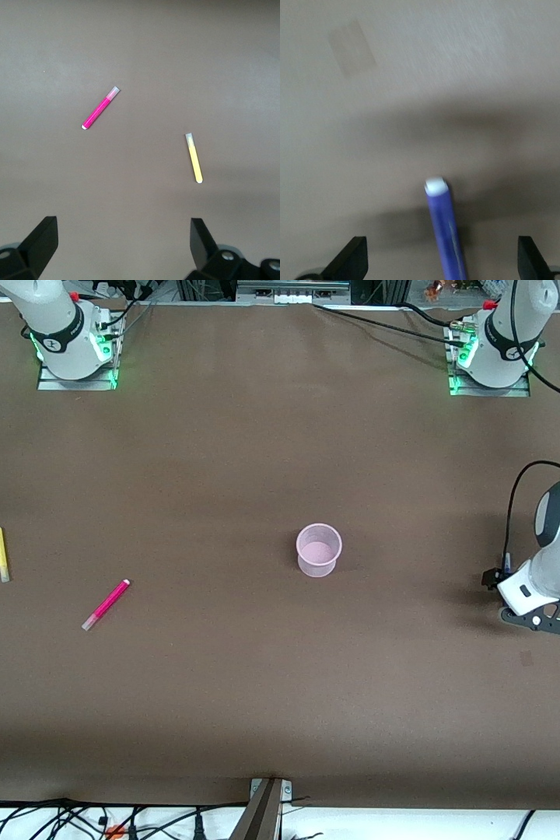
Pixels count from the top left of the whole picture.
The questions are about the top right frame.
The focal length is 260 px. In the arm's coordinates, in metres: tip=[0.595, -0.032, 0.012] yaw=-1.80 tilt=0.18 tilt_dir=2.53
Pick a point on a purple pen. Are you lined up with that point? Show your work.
Purple pen: at (447, 238)
Going straight down, the gripper lands at: (445, 231)
Gap right in the image ≈ 0.001 m
Gap up in the image ≈ -0.006 m
Image right, in the arm's axes = (cos(yaw), sin(yaw)) = (cos(-1.80), sin(-1.80)) = (-0.227, -0.974)
Image up, in the arm's axes = (-sin(yaw), cos(yaw)) = (0.974, -0.227)
Move = gap right × image right + gap up × image up = 0.001 × (-0.227, -0.974) + (-0.006) × (0.974, -0.227) = (-0.006, 0.000) m
Goal = tip + move = (0.595, -0.032) + (-0.006, 0.000) = (0.589, -0.032) m
Length of the move = √((-0.006)² + 0.000²) = 0.006 m
Lined up (within 0.02 m)? 0.006 < 0.02, so yes
